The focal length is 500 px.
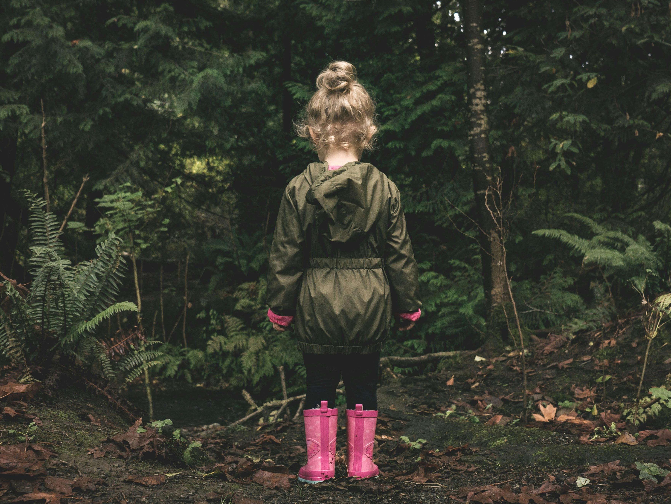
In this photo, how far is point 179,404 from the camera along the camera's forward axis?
7433mm

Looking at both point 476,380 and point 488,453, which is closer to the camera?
point 488,453

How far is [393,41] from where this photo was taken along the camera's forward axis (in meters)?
8.57

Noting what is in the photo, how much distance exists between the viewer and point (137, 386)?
26.5 ft

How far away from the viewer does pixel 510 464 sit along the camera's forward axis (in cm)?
292

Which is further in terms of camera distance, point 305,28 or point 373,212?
point 305,28

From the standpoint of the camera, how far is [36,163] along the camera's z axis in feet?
31.4

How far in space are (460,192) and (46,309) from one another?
232 inches

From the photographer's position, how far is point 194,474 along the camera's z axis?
2.66 metres

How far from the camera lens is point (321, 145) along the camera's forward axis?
3.08 m

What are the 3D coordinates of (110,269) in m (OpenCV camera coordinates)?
(-1.50, 0.11, 3.35)

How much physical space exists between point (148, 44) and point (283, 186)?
3856 mm

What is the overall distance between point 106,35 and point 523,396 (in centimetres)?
757

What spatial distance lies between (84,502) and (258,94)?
9019mm

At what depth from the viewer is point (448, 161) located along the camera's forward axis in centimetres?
798

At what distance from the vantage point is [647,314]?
3655 millimetres

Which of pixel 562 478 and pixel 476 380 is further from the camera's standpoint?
pixel 476 380

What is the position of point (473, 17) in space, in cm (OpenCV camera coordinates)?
(157, -266, 575)

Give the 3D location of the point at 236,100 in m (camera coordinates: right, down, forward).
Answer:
(-1.94, -2.95, 9.79)

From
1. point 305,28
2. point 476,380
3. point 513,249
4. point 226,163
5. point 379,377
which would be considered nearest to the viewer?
point 476,380

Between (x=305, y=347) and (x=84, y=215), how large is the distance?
1164 centimetres

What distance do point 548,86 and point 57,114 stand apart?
21.5ft

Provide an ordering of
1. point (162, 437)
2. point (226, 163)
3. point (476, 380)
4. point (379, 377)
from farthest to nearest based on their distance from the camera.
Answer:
1. point (226, 163)
2. point (379, 377)
3. point (476, 380)
4. point (162, 437)
